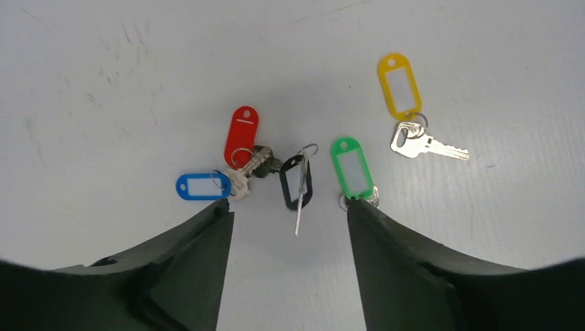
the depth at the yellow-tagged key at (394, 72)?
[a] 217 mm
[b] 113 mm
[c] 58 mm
[a]
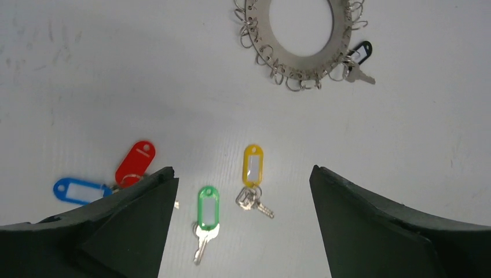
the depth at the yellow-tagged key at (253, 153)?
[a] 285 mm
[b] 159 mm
[a]
